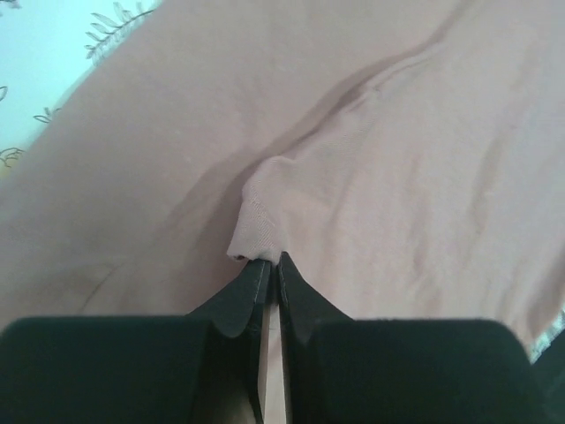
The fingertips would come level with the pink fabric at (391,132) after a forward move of 82 mm.
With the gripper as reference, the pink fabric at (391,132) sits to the right.
